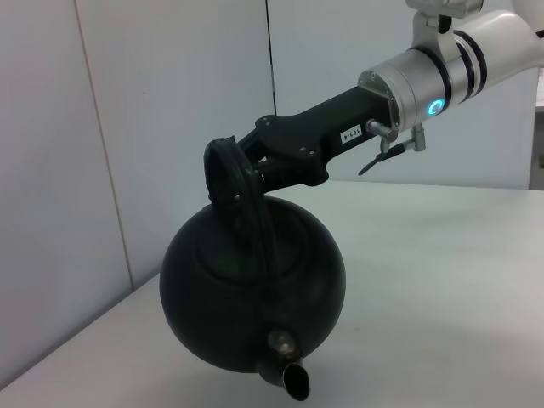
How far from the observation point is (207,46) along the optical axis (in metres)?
0.689

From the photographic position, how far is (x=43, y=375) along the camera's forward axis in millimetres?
463

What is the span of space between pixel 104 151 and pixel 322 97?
16.47 inches

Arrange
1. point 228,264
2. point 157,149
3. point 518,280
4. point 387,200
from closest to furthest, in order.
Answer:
point 228,264, point 518,280, point 157,149, point 387,200

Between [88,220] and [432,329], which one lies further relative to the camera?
[88,220]

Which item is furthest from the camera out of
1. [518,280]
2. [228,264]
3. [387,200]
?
[387,200]

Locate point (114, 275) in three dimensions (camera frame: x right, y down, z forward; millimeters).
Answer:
(-168, 78, 576)

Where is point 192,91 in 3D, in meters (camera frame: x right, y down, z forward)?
(-0.095, -0.148, 0.671)

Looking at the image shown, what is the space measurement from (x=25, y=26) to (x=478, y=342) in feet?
1.542

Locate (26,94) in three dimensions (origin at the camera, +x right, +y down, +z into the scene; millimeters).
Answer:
(-208, -97, 455)

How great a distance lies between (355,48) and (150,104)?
355 mm

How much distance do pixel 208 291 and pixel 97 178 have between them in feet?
0.871

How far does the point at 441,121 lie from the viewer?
789 millimetres

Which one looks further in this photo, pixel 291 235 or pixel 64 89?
pixel 64 89

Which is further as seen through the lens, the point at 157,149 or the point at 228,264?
the point at 157,149

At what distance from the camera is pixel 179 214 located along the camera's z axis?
672 mm

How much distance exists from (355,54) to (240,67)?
18.0 cm

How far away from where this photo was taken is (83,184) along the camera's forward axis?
523mm

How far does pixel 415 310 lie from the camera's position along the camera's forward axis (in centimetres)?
49.7

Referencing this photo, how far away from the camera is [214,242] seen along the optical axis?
13.39 inches

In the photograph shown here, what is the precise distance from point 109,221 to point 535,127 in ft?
2.017

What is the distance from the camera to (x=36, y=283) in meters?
0.486

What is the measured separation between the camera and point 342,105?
0.387 meters
